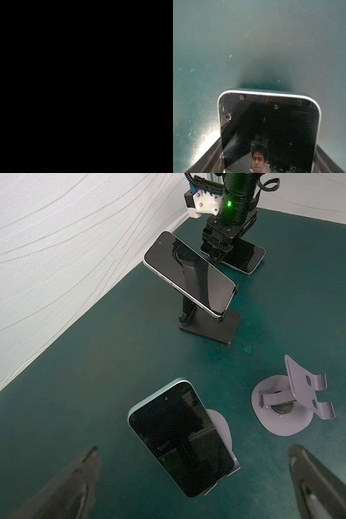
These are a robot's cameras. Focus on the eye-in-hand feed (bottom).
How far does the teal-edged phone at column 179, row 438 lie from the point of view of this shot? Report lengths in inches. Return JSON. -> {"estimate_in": 8.8}
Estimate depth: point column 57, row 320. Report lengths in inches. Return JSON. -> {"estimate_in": 20.3}
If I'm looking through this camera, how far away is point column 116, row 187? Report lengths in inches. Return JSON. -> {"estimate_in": 18.3}
